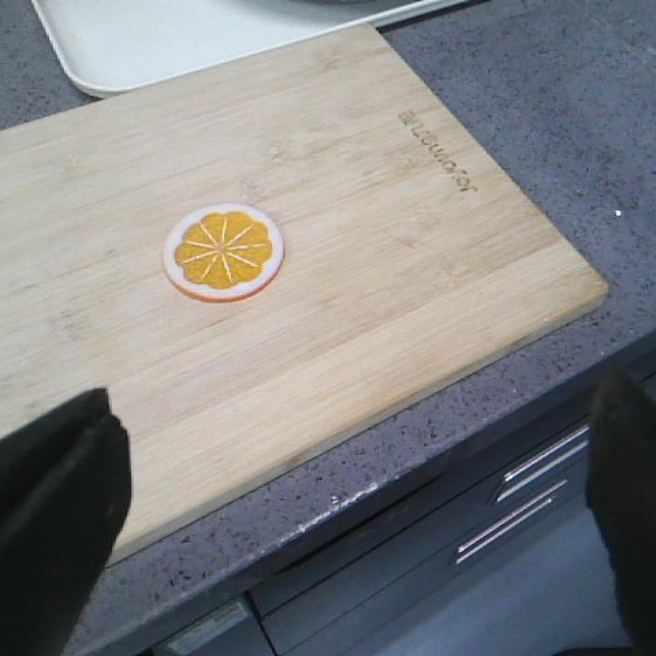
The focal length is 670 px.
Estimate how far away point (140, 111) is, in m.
0.38
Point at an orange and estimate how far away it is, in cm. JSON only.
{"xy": [226, 249], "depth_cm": 32.6}
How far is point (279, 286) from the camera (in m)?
0.32
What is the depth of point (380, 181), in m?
0.36
